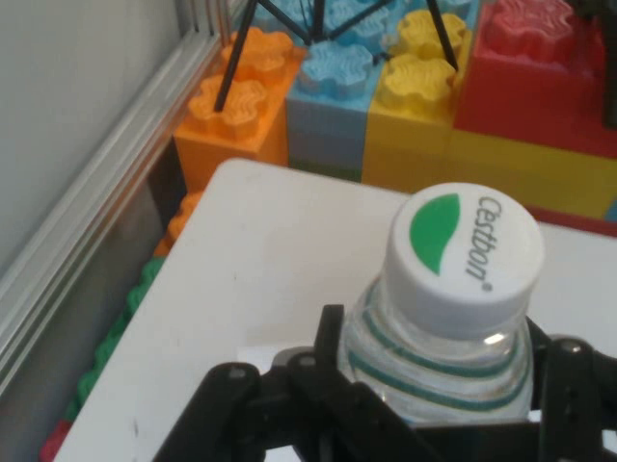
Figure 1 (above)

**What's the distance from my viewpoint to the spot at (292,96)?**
102.0 cm

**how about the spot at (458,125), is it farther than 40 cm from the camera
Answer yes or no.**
yes

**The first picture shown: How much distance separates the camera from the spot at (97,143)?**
85.1 cm

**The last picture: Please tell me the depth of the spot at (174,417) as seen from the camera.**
59.4 cm

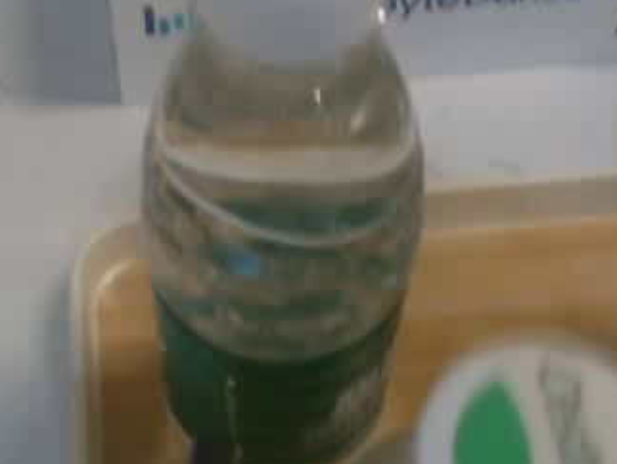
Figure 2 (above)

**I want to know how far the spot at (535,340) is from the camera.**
36.1 cm

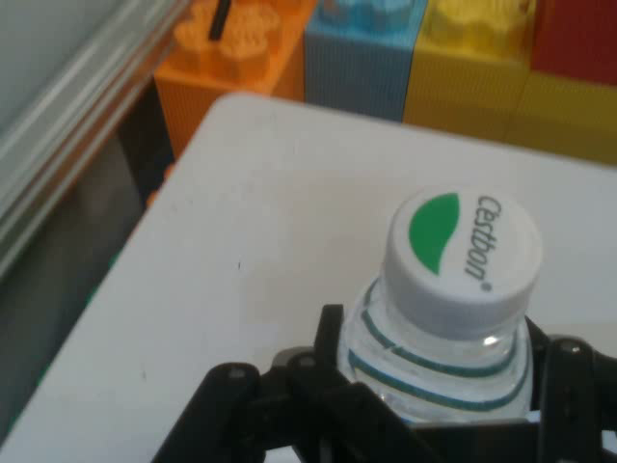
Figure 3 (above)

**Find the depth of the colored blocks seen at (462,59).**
75.3 cm

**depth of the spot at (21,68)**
56.6 cm

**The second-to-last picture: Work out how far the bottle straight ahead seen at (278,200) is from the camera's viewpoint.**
21.0 cm

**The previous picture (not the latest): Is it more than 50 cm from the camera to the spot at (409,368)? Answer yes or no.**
no

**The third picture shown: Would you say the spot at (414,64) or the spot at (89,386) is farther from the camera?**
the spot at (414,64)

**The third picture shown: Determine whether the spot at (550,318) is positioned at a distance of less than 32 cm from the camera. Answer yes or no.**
no

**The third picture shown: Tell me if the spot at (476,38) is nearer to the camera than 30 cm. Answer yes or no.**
no

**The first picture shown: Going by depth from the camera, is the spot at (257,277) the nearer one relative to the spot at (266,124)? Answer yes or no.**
yes

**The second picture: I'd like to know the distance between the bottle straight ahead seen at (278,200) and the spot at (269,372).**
5.5 cm

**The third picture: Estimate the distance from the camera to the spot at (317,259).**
45.5 cm

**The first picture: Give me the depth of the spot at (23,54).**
66.3 cm

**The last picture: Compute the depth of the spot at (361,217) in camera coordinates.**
48.2 cm

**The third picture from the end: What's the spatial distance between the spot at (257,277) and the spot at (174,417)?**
18.6 cm

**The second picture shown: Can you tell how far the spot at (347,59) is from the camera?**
19.3 cm

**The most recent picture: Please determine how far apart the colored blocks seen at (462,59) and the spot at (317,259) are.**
42.9 cm

